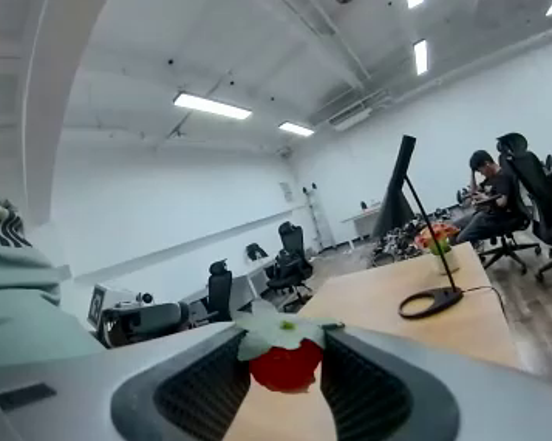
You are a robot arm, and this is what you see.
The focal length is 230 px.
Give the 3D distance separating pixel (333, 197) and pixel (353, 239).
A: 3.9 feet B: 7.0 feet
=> A
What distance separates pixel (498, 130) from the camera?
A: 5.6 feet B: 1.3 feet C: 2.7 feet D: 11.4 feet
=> D
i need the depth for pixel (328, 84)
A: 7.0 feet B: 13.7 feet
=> B
